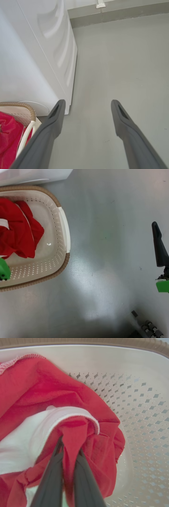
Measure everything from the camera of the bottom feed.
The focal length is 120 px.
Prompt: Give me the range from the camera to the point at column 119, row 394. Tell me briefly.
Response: I'd estimate 195 millimeters.

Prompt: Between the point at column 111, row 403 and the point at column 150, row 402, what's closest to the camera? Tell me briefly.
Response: The nearer one is the point at column 150, row 402.

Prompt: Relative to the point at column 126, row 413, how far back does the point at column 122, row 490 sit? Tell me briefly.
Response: By about 59 millimeters.

